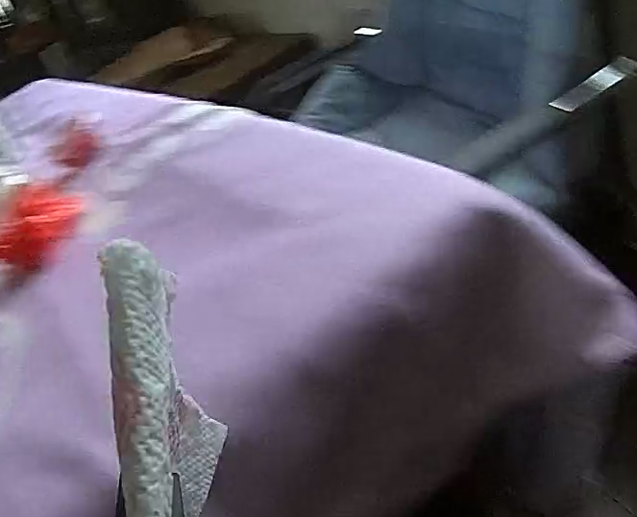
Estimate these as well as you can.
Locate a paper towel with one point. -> [147, 400]
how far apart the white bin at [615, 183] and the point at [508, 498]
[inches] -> I'd need a view that shows the white bin, and this one doesn't.
